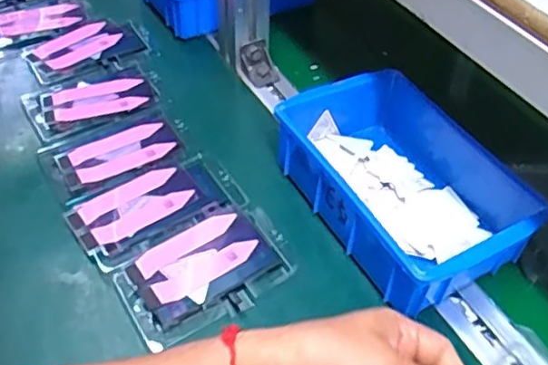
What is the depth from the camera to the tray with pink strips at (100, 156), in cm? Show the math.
Edges: (47, 176), (173, 129)
Physical size across the line of sight ≈ 12.0 cm
Size in pixels = √((173 − 47)² + (176 − 129)²) = 134 px
Focal length ≈ 620 px
Distance = focal length × physical size ÷ size in pixels = 620 × 12.0 ÷ 134 = 55.5 cm
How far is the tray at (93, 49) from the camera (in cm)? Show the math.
Edges: (32, 73), (136, 28)
Physical size across the line of sight ≈ 12.1 cm
Size in pixels = √((136 − 32)² + (73 − 28)²) = 113 px
Distance = focal length × physical size ÷ size in pixels = 620 × 12.1 ÷ 113 = 66.4 cm
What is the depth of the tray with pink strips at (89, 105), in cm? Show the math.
Edges: (29, 122), (148, 80)
Physical size across the line of sight ≈ 12.3 cm
Size in pixels = √((148 − 29)² + (122 − 80)²) = 126 px
Distance = focal length × physical size ÷ size in pixels = 620 × 12.3 ÷ 126 = 60.5 cm
